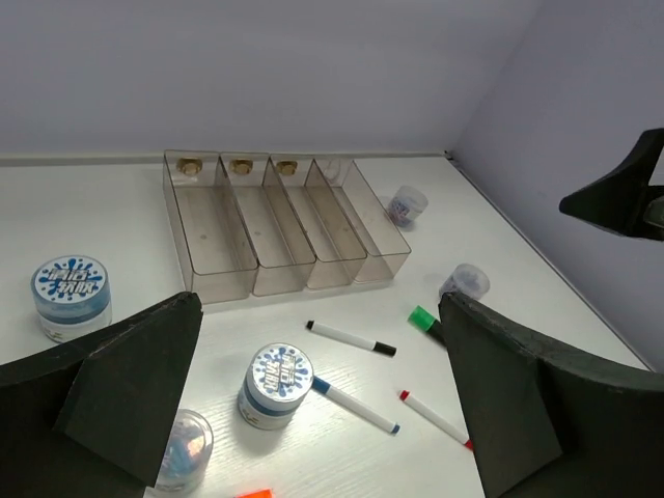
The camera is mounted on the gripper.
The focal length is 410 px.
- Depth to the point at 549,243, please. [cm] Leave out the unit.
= 86.9
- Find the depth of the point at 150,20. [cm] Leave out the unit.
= 53.2
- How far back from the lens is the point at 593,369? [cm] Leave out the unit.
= 7.2
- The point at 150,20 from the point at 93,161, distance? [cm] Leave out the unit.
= 22.4
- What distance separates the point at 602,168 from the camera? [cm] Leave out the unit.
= 76.2
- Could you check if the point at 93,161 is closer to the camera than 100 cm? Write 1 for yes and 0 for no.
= 1
